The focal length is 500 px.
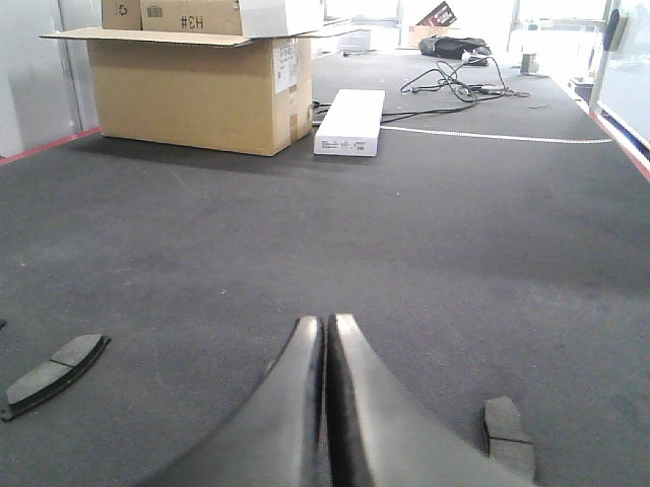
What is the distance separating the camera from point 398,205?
2.828 feet

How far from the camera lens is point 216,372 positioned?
0.48 metres

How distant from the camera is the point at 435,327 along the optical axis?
54.5 centimetres

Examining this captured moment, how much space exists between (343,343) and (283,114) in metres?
1.05

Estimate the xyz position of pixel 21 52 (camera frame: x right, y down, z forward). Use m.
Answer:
(-0.674, -0.390, 1.126)

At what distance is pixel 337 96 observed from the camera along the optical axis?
1.47 metres

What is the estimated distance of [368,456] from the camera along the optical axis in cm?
7.0

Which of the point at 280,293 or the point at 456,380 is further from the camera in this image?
the point at 280,293

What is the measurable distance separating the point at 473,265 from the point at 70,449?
499 mm

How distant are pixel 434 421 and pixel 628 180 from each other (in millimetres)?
1075

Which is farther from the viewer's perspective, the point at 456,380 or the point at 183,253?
the point at 183,253

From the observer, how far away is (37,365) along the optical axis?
0.49 meters

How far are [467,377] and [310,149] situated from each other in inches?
30.76

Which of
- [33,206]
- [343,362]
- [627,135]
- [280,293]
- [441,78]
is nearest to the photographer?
[343,362]

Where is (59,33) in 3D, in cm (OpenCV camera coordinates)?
(-55.4, -40.4, 105.7)

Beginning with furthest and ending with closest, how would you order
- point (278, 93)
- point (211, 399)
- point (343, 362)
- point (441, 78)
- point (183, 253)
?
point (441, 78) > point (278, 93) > point (183, 253) > point (211, 399) > point (343, 362)

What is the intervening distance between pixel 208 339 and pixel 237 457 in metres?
0.47

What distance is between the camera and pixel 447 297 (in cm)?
60.0

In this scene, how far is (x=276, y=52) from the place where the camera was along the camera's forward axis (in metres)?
1.03

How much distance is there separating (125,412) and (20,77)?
993mm

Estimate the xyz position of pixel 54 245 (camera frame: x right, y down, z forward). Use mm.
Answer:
(-382, 26, 716)

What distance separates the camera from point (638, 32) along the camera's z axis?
1.32 meters

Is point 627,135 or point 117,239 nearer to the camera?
point 117,239
